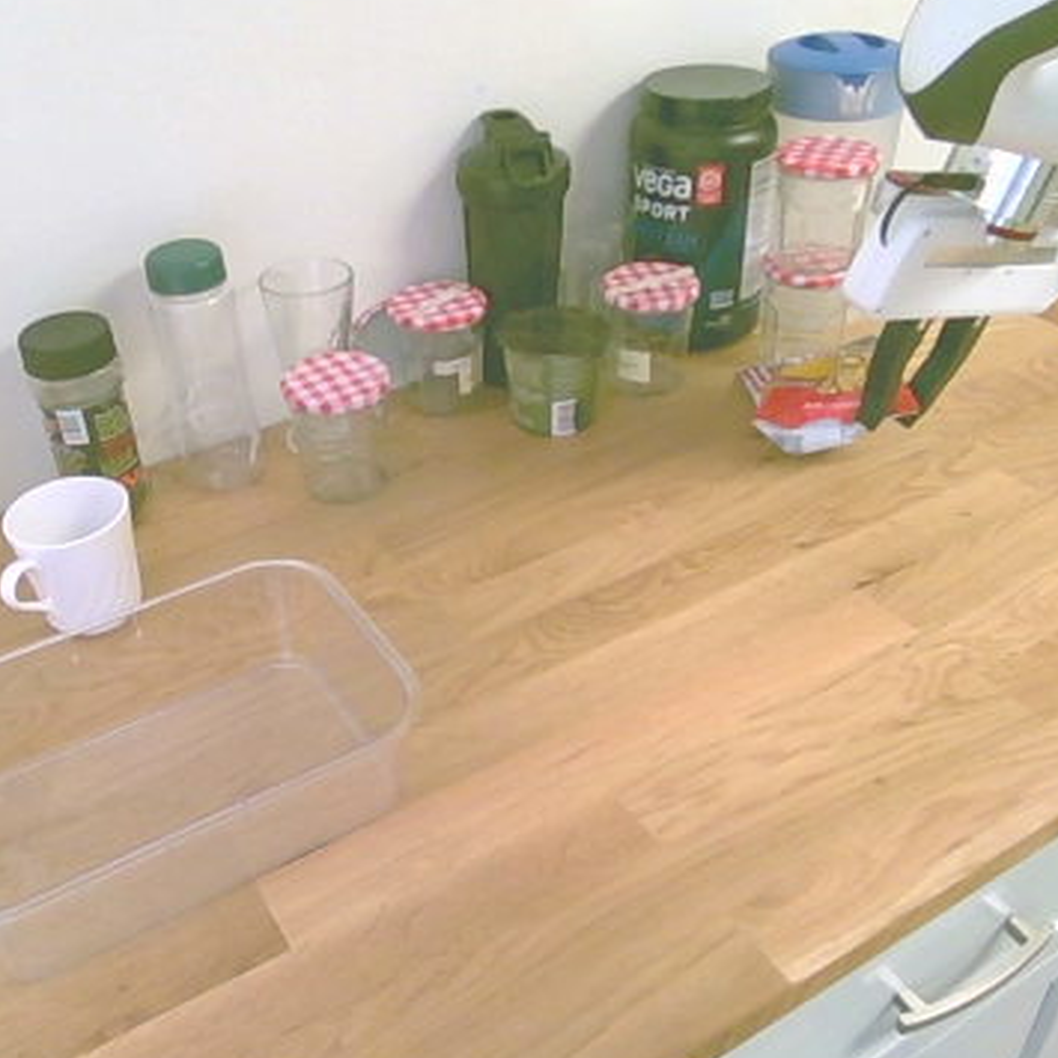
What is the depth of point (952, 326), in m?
0.85
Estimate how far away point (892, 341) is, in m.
0.82
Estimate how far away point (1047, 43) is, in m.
0.56
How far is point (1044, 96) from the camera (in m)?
0.62
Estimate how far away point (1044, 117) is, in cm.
62.5
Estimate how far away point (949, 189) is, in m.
0.74
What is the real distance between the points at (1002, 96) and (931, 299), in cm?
18.7
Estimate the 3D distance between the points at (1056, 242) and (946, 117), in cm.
23.6
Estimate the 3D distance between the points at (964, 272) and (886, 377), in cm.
8.7
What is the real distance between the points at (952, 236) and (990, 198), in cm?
3.1
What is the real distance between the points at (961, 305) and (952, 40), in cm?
23.1
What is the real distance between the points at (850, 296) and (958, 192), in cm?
9.0
